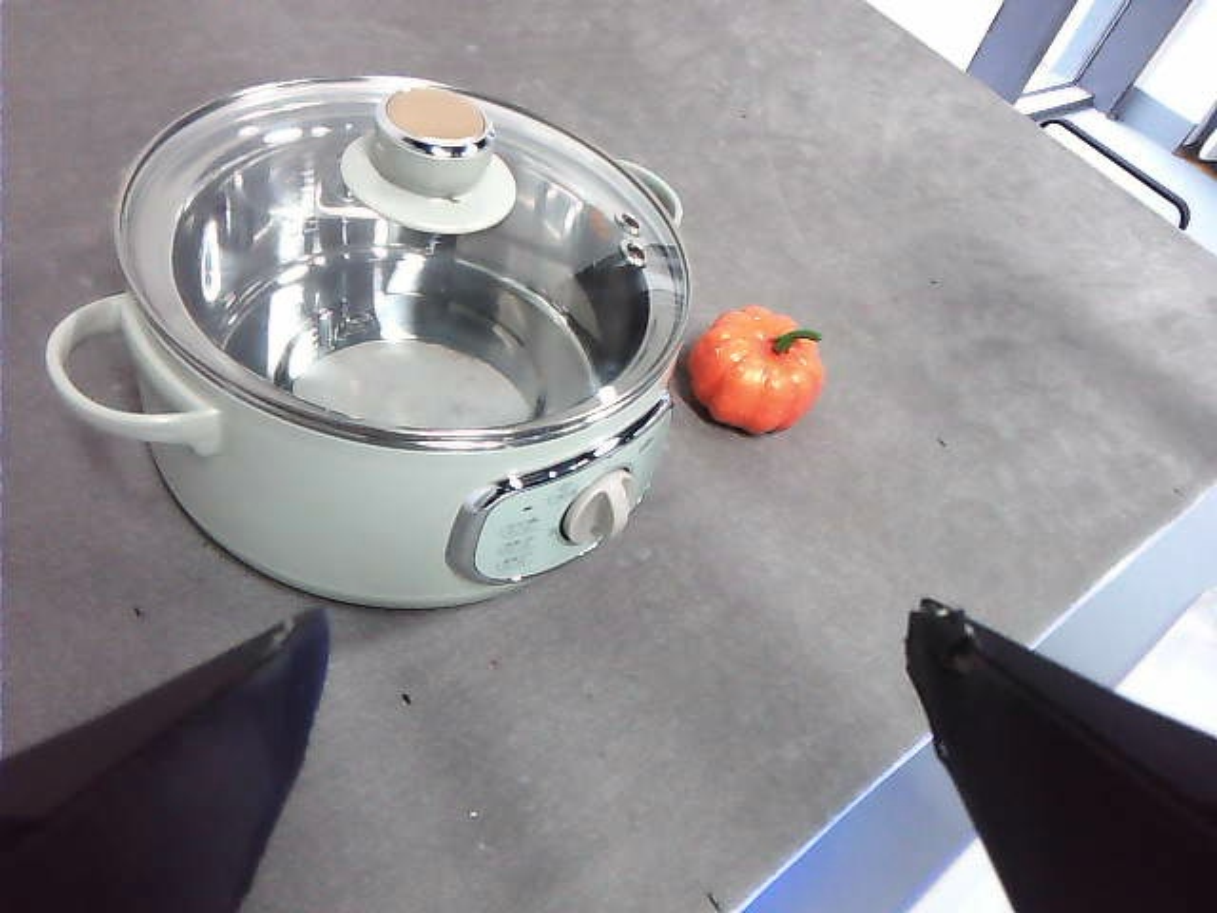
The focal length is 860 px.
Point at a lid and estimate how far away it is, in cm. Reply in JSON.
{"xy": [400, 261], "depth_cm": 48.3}
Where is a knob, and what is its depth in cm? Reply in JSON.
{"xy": [598, 514], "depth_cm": 37.4}
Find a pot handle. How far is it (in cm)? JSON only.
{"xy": [193, 428], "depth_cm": 31.7}
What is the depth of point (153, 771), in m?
0.088
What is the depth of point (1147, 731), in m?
0.090
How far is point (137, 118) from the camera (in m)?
0.599
